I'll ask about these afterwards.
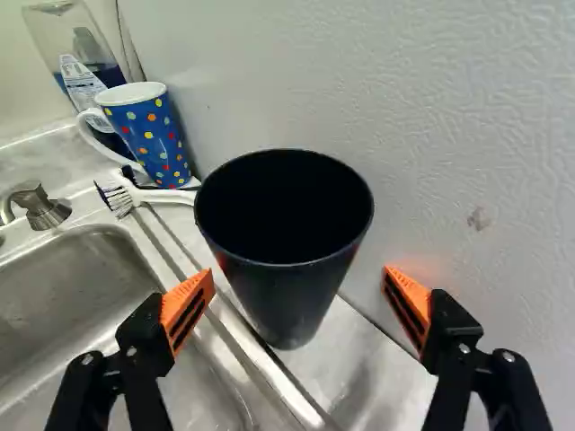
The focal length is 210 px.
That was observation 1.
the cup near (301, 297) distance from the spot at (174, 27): 30 cm
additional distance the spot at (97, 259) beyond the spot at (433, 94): 24 cm
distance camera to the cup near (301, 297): 10 cm
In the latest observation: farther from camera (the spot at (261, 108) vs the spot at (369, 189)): the spot at (261, 108)
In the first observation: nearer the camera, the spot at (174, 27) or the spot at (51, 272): the spot at (174, 27)
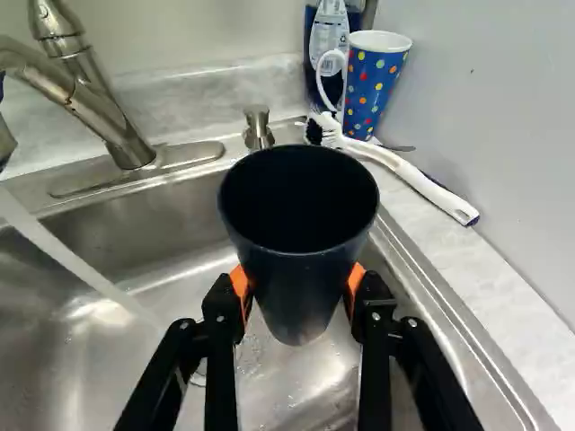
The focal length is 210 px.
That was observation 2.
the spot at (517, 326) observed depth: 22 cm
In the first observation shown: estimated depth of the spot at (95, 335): 38 cm
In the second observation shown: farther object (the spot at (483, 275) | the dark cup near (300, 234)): the spot at (483, 275)
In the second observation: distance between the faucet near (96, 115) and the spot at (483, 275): 48 cm
